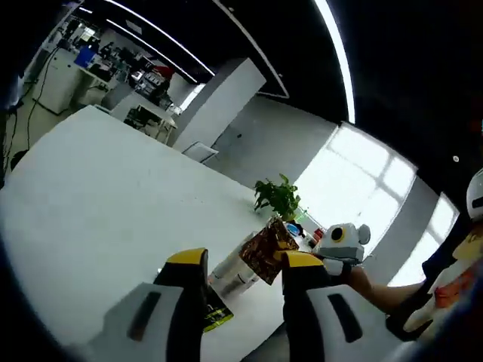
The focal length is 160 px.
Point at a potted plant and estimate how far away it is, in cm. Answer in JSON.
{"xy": [279, 196], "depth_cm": 107.3}
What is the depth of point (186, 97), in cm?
530.5
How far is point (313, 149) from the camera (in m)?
2.67
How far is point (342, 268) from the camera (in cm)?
15.9
